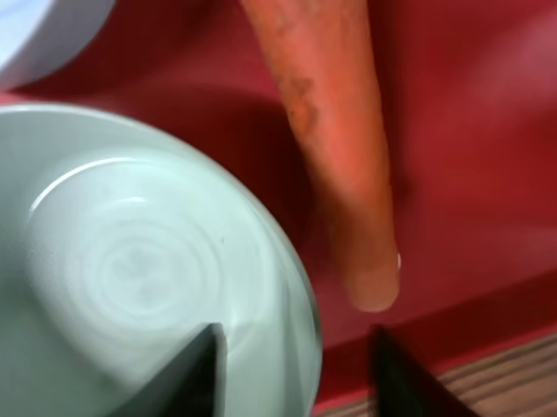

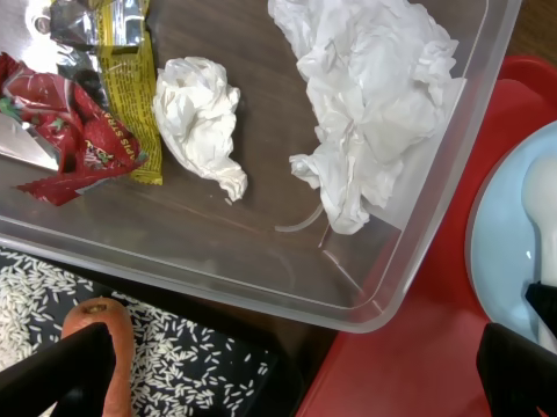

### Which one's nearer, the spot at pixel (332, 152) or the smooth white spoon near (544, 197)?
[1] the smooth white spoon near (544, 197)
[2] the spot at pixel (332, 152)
[2] the spot at pixel (332, 152)

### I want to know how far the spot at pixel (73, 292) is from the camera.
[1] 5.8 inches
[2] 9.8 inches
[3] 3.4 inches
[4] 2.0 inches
[2] 9.8 inches

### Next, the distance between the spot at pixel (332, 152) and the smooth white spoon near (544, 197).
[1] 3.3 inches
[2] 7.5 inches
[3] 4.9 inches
[2] 7.5 inches

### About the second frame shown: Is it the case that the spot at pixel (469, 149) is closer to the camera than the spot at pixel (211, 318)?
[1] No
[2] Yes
[2] Yes

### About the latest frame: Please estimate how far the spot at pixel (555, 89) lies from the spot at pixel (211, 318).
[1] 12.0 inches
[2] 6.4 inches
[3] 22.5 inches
[1] 12.0 inches

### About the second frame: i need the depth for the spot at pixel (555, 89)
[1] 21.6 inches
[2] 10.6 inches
[2] 10.6 inches

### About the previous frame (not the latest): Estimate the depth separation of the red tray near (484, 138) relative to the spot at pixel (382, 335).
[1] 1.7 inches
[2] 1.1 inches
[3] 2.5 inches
[1] 1.7 inches

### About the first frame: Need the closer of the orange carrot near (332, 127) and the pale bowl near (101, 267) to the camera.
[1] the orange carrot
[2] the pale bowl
[1] the orange carrot

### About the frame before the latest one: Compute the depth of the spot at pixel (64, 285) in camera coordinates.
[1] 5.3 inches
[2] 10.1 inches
[1] 5.3 inches

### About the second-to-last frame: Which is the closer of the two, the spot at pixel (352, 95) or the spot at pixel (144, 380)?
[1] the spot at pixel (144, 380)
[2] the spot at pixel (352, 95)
[2] the spot at pixel (352, 95)

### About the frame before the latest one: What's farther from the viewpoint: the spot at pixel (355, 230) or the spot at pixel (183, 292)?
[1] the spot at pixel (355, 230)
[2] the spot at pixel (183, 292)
[2] the spot at pixel (183, 292)

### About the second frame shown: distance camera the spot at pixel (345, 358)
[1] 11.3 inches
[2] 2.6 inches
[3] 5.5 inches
[1] 11.3 inches

